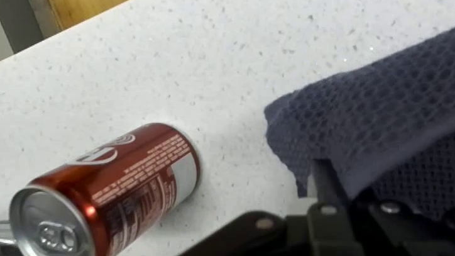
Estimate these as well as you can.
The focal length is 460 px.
**Question:** Can I get the width of the can at (115,196) in centimetres?
**Answer:** 5.2 cm

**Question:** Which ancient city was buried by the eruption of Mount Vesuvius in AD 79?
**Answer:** Pompeii

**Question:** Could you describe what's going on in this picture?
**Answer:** A reddish-brown drink can lies on its side on a white speckled surface. To the right, a dark blue-grey textured cloth sits by the black fingers of a gripper. A bit of wood-coloured surface shows at the top left.

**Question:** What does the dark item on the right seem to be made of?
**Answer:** It seems to be made of woven or knitted fabric.

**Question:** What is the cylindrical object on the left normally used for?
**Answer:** Holding a drink

